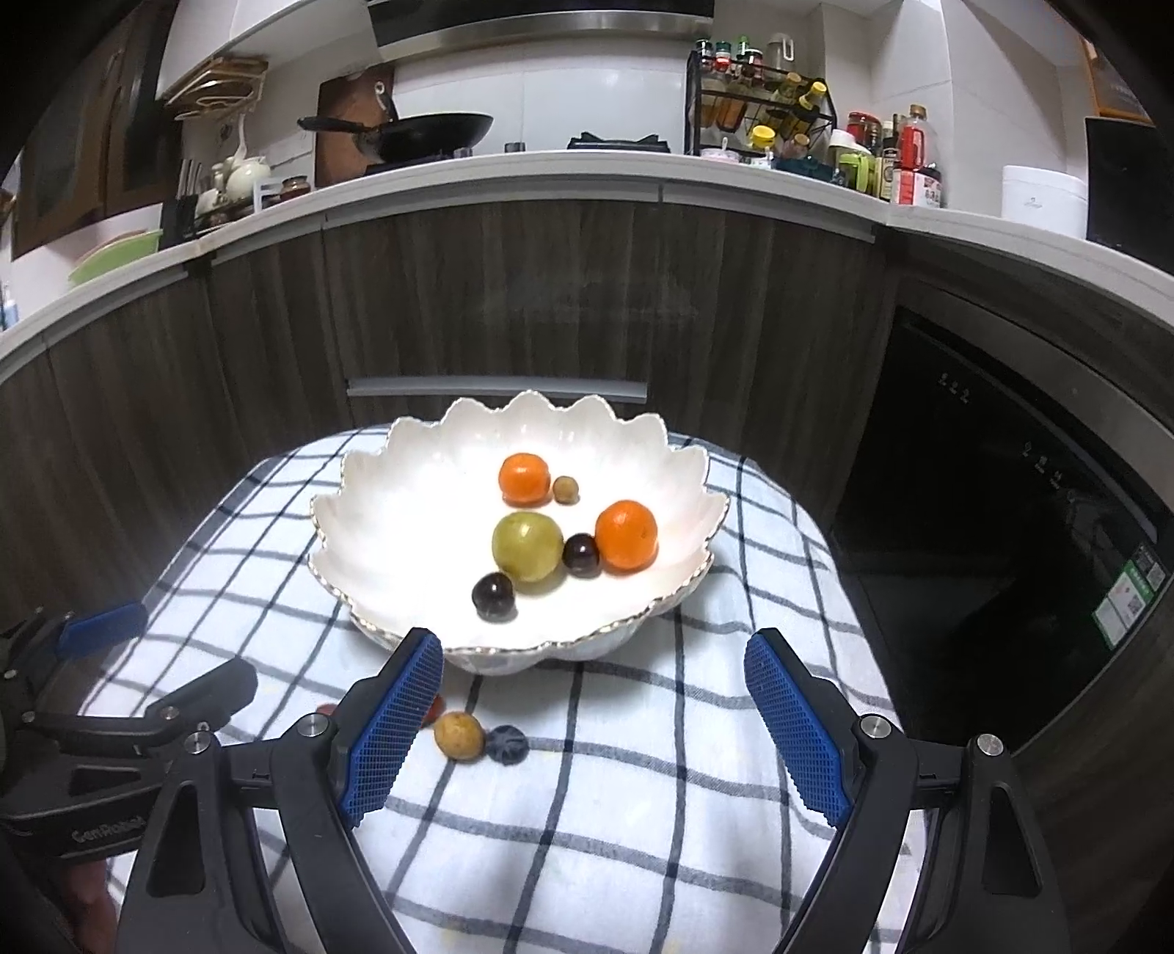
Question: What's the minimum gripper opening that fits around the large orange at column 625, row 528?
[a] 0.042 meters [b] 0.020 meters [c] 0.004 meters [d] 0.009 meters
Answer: a

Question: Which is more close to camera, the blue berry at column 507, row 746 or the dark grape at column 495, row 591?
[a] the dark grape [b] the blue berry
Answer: b

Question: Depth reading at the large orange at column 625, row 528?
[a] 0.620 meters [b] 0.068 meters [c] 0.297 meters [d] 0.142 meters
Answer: c

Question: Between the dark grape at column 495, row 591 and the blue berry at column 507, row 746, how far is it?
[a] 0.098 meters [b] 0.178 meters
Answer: a

